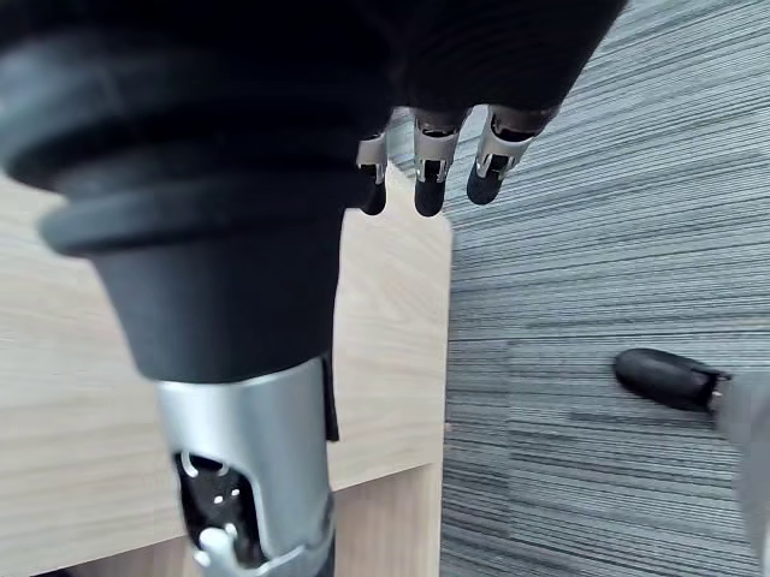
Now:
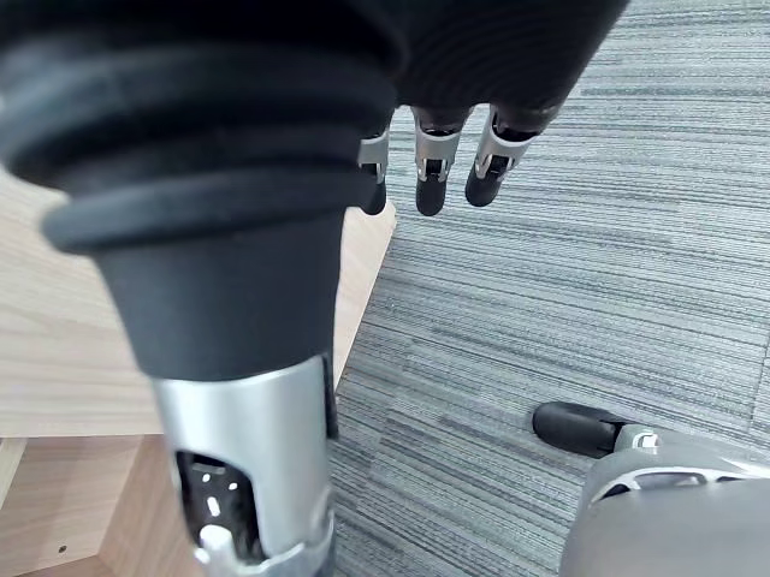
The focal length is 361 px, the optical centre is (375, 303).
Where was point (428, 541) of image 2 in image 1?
[604, 551]
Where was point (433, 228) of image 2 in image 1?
[492, 228]
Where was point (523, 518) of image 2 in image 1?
[709, 497]
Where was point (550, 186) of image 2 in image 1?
[603, 146]
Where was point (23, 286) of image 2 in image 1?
hidden
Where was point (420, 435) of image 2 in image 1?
[553, 439]
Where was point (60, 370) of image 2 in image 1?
hidden
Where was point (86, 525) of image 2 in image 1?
out of view
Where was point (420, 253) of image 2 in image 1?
[487, 255]
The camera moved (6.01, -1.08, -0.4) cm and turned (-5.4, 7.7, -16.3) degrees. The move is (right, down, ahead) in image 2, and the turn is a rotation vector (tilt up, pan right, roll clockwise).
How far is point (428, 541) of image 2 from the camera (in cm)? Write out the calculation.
In image 1: (604, 551)
Lens distortion: small
Corrected for the turn = (604, 551) rotated by (5.4, -7.7, 16.3) degrees = (467, 533)
Parallax in x = 467 - 428 = 39 px
Pixels from centre = 467 - 375 = 92 px
Depth = (focal length * move right - pixels from centre * move ahead) / parallax = (361 * 6.01 - 92 * (-0.4)) / 39 = (2169.61 - (-36.8)) / 39 = 2206.41 / 39 = 56.6 cm
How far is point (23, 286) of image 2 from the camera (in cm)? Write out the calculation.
In image 1: hidden, so can't triangulate
Estimated depth ~ 24.3 cm
